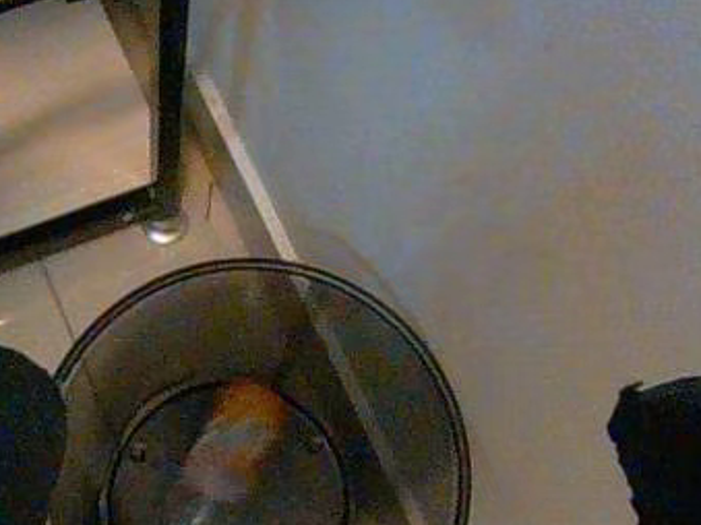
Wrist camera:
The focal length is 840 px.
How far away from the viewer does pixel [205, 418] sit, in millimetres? approx. 713 millimetres
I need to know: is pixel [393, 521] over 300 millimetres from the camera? yes
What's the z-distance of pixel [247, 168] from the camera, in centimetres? approx. 76.0 centimetres
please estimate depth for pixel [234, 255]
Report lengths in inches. approx. 30.7 inches
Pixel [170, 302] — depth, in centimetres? approx. 57.1 centimetres
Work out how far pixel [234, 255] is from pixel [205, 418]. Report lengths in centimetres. approx. 15.7 centimetres
